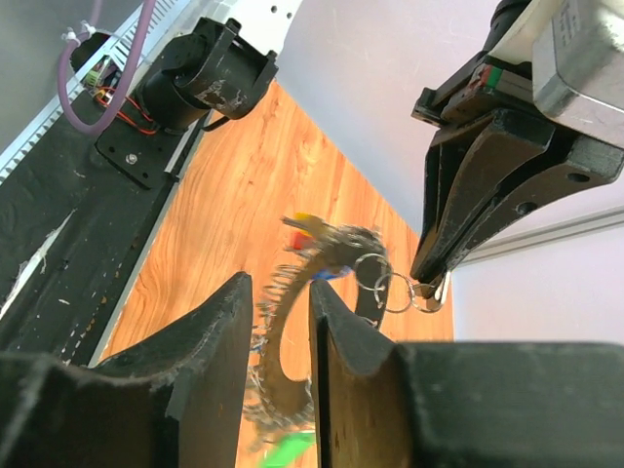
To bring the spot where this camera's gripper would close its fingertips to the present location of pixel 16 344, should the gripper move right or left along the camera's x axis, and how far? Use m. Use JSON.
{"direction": "left", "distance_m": 0.207}

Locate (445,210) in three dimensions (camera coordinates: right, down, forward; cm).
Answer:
(6.5, -1.2, 20.9)

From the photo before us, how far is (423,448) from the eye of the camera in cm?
3.0

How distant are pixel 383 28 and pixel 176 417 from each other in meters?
0.697

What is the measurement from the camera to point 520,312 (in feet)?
2.910

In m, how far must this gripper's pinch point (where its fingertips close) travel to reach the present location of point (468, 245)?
0.114

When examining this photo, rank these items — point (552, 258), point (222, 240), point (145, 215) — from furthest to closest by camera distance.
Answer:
point (552, 258) > point (222, 240) > point (145, 215)

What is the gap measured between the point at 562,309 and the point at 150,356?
932 mm

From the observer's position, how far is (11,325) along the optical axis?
0.980ft

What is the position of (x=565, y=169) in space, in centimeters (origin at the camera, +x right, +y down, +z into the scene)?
(9.5, -2.4, 16.0)

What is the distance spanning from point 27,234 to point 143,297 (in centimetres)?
11.2

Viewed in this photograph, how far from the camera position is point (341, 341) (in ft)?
0.278

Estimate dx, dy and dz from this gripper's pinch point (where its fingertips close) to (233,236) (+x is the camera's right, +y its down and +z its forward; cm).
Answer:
(-8.3, -1.4, 35.4)

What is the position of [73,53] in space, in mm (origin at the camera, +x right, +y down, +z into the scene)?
(-236, -179, 401)

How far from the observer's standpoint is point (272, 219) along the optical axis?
1.865 feet

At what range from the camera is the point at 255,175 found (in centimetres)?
56.9

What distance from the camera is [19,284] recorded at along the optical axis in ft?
1.016

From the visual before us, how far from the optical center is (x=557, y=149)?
0.528ft

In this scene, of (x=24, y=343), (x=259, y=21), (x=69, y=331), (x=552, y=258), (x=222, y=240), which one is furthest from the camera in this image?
(x=552, y=258)

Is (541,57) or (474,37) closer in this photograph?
(541,57)

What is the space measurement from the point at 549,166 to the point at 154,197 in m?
0.369

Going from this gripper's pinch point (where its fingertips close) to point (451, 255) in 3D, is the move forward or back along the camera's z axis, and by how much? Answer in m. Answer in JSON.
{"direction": "forward", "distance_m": 0.075}

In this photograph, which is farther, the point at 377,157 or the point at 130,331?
the point at 377,157

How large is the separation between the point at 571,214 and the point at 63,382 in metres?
1.024

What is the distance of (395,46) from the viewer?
2.202ft

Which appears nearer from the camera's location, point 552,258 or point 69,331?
point 69,331

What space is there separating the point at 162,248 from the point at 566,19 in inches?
15.28
